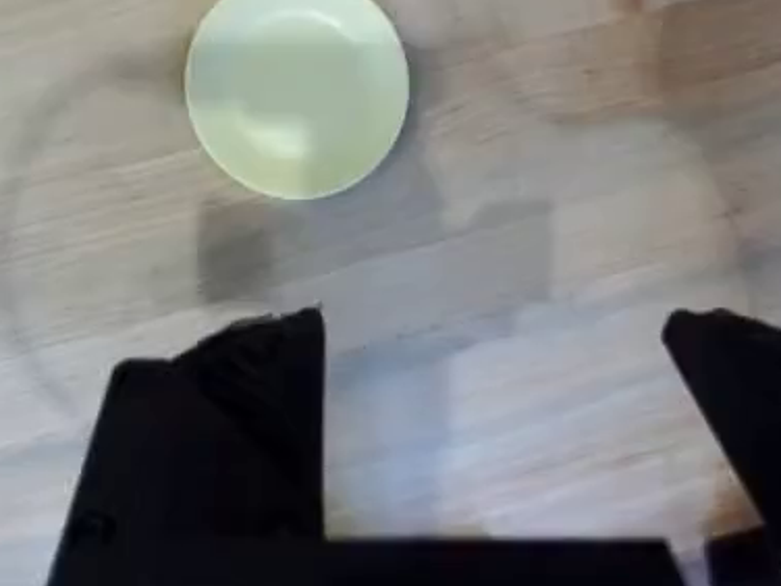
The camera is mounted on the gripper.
the pale yellow-cream plate at [295, 84] - width: 4.6 inches
